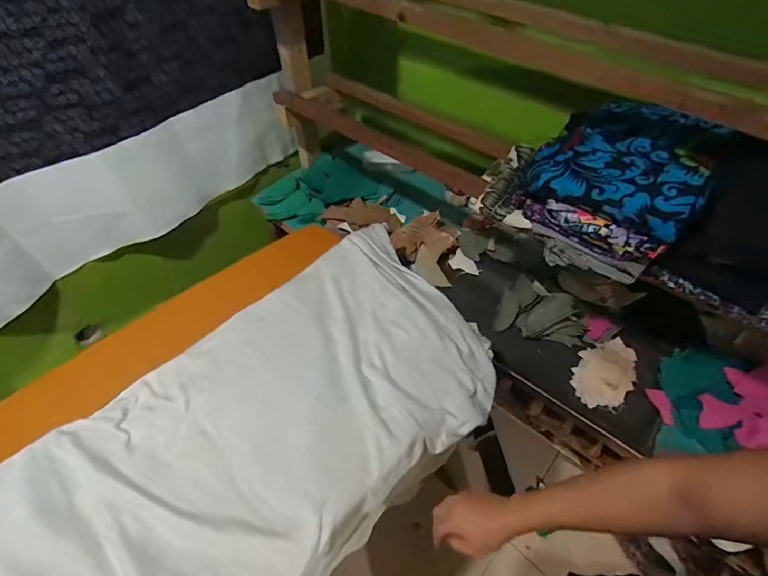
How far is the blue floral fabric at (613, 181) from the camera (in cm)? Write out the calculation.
Edge pixels: (539, 147), (704, 204)
Actual size ~ 25.1 cm
Size in pixels = sqrt((704 - 539)**2 + (204 - 147)**2) = 175 px
Focal length ~ 400 px
Depth = focal length * actual size / size in pixels = 400 * 25.1 / 175 = 57.4 cm
